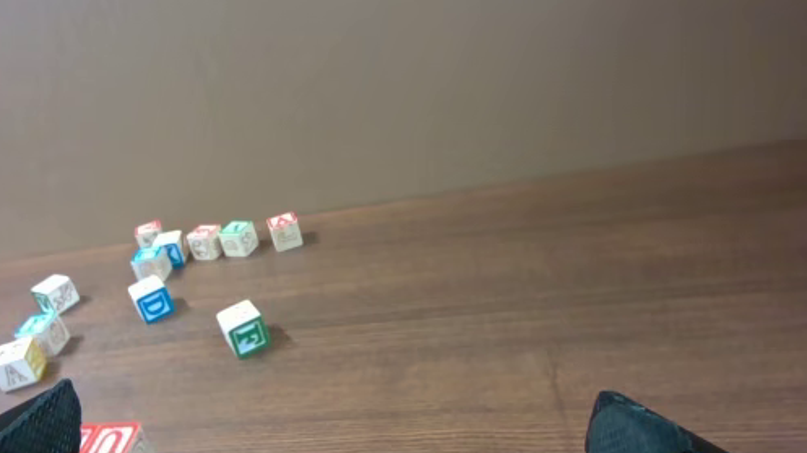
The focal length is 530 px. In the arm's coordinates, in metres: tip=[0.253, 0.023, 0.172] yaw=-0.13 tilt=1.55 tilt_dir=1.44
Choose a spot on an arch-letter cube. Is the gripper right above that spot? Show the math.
Arch-letter cube: pixel (239, 320)
Where the gripper would land: below the image
Offset right in the image ≈ -0.109 m
Offset up in the image ≈ 0.271 m
Image right, in the arm's axes = (cos(yaw), sin(yaw)) = (cos(-0.13), sin(-0.13)) = (0.992, -0.130)
Image up, in the arm's axes = (-sin(yaw), cos(yaw)) = (0.130, 0.992)
Move = offset right * image right + offset up * image up = -0.109 * (0.992, -0.130) + 0.271 * (0.130, 0.992) = (-0.073, 0.283) m
New position = tip + move = (0.253, 0.023) + (-0.073, 0.283) = (0.180, 0.306) m
Distance to move = sqrt((-0.073)^2 + 0.283^2) = 0.292 m
Lined up (within 0.02 m)? 0.292 >= 0.02, so no
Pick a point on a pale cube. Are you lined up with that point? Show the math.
Pale cube: pixel (17, 364)
Where the gripper would land: below the image
Offset right in the image ≈ -0.306 m
Offset up in the image ≈ 0.272 m
Image right, in the arm's axes = (cos(yaw), sin(yaw)) = (cos(-0.13), sin(-0.13)) = (0.992, -0.130)
Image up, in the arm's axes = (-sin(yaw), cos(yaw)) = (0.130, 0.992)
Move = offset right * image right + offset up * image up = -0.306 * (0.992, -0.130) + 0.272 * (0.130, 0.992) = (-0.268, 0.310) m
New position = tip + move = (0.253, 0.023) + (-0.268, 0.310) = (-0.015, 0.333) m
Distance to move = sqrt((-0.268)^2 + 0.310^2) = 0.410 m
Lined up (within 0.02 m)? 0.410 >= 0.02, so no
